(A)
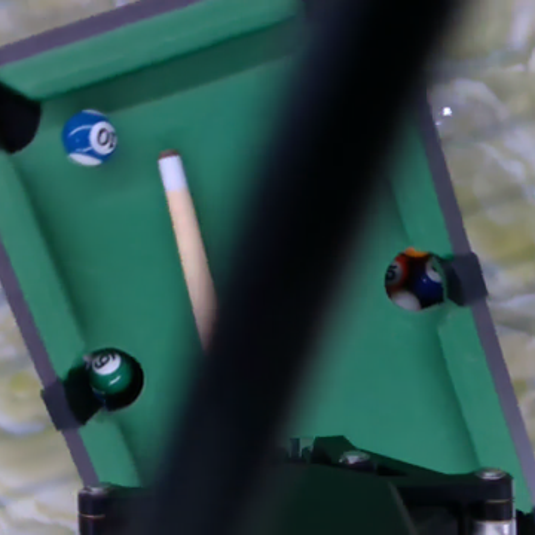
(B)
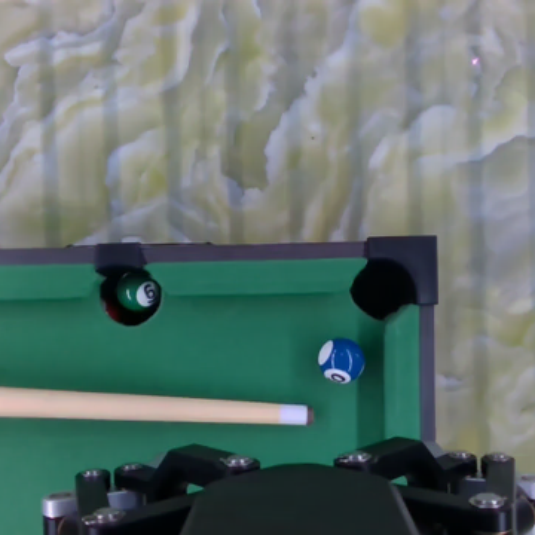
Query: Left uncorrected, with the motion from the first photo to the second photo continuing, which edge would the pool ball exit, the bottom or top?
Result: bottom
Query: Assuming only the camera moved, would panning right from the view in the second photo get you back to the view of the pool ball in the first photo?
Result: yes
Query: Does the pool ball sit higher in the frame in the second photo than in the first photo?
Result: no
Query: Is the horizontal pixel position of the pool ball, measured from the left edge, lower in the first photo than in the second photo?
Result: yes
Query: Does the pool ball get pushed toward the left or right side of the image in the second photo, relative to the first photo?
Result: right
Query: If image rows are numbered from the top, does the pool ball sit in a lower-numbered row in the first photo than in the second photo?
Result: yes
